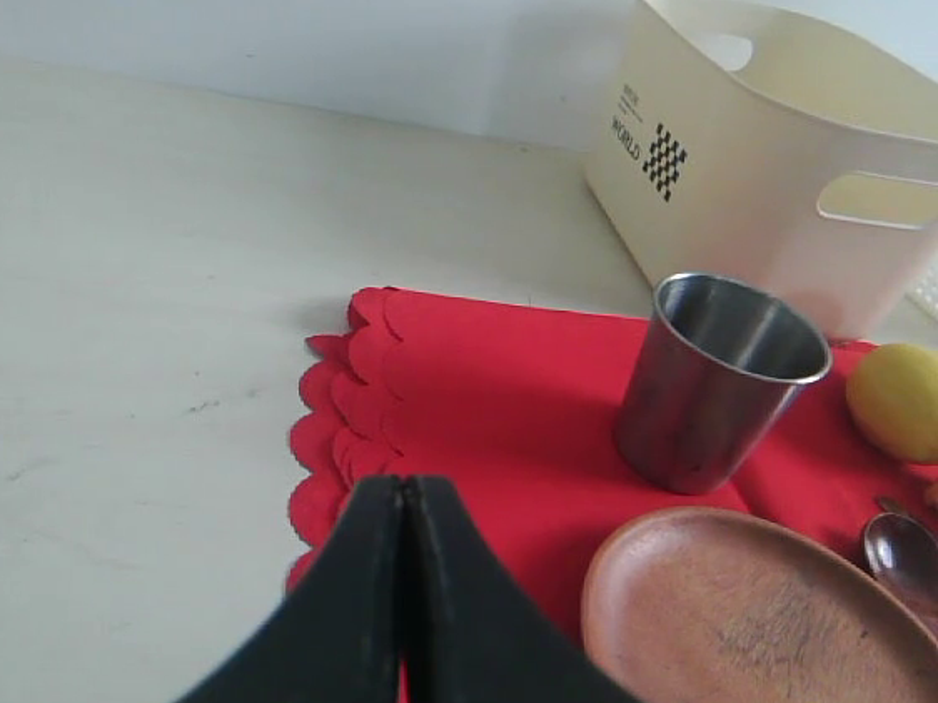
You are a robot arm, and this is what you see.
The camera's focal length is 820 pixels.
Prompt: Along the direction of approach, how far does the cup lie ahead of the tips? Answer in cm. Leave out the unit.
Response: 19.9

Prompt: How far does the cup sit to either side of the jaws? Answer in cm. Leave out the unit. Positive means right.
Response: 12.3

